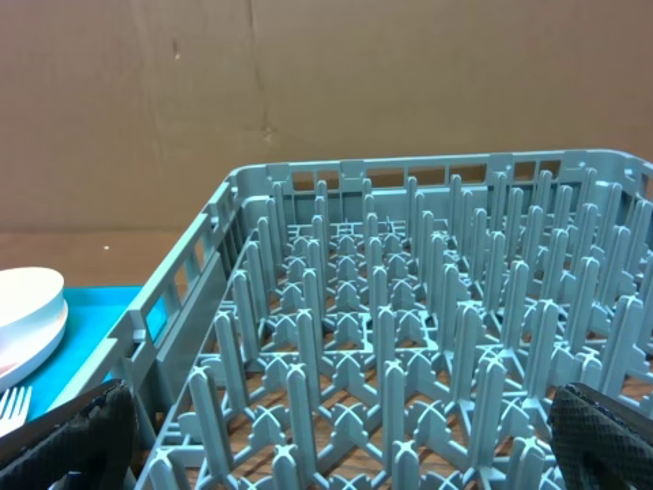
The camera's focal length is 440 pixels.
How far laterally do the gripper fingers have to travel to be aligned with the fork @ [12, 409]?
left: 249 mm
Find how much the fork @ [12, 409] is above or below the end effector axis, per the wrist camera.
down: 179 mm
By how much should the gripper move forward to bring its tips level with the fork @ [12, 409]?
174 mm
